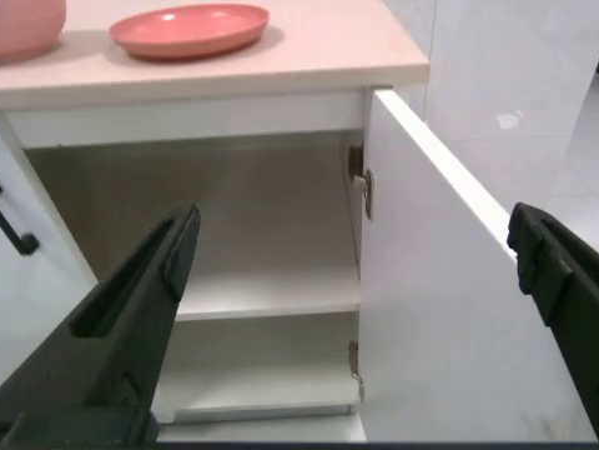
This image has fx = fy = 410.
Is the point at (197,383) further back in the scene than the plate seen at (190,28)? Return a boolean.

true

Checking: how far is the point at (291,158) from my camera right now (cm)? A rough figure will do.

about 89 cm

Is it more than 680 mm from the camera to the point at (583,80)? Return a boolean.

true

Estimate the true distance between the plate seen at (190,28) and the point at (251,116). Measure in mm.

about 180 mm

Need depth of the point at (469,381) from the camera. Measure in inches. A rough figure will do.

about 11 in

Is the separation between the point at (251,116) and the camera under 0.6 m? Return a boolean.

true

